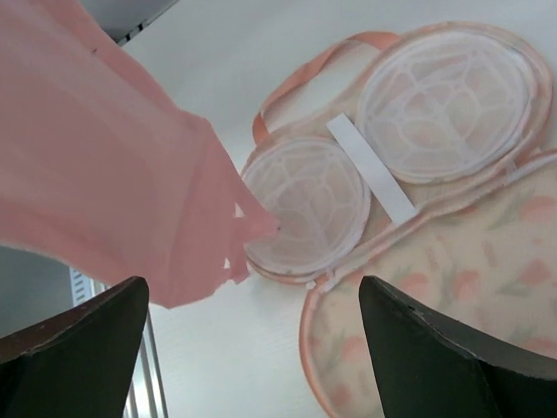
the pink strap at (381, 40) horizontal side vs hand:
right
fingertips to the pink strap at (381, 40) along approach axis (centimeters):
35.0
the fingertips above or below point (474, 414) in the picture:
above
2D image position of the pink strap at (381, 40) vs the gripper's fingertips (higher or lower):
higher
